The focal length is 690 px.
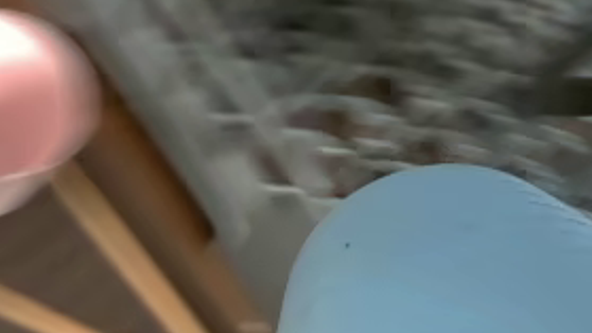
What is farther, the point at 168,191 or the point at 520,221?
the point at 168,191

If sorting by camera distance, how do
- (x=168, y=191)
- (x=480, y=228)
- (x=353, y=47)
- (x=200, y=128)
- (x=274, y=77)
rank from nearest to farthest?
(x=480, y=228) < (x=200, y=128) < (x=168, y=191) < (x=274, y=77) < (x=353, y=47)

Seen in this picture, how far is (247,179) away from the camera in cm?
34.0

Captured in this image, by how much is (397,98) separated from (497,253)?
16.08 inches

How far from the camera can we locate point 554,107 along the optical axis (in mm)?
203

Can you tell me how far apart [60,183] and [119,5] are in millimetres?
97

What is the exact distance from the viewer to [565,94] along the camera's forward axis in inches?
7.94

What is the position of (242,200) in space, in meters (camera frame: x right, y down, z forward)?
(-0.027, 0.017, 0.347)

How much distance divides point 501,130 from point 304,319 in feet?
1.52

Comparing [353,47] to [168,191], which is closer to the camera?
[168,191]

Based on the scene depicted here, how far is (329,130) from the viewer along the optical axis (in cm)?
44.9

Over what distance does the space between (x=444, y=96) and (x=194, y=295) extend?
9.83 inches

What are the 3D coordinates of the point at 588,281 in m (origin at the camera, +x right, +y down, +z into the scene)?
(0.033, 0.013, 0.078)

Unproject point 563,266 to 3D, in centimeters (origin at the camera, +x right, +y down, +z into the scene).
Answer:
(3.1, 1.2, 8.3)

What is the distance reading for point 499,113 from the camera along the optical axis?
0.53 metres

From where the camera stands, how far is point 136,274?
0.35 meters

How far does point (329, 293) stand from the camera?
92 millimetres

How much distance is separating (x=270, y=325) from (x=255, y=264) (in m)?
0.04

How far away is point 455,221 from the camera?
0.10 m

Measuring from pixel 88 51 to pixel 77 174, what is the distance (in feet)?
0.24

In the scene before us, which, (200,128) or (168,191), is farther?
(168,191)

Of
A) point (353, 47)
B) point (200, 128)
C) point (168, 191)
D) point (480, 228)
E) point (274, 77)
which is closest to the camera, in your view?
point (480, 228)

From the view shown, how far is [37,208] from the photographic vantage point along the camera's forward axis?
34.3cm
